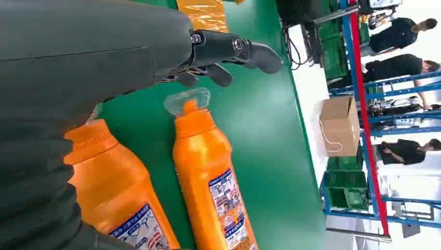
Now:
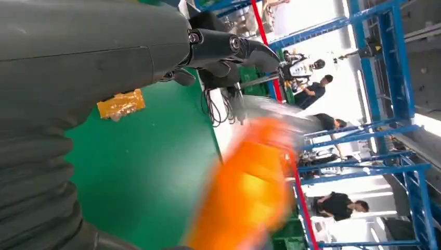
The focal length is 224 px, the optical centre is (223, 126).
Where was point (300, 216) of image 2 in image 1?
[364, 168]
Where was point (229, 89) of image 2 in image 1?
[306, 26]
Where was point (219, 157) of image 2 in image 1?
[297, 103]
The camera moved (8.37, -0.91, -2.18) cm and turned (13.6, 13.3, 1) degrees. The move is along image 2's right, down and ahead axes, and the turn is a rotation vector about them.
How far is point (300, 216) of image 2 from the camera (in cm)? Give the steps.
Match in image 1: (364, 168)
Lens distortion: small
With the camera's turn undone = (364, 168) rotated by (-13.6, -13.3, -1) degrees = (308, 217)
Parallax in x = 308 - 300 = 8 px, too small to triangulate
Estimated depth ≈ 243.0 cm
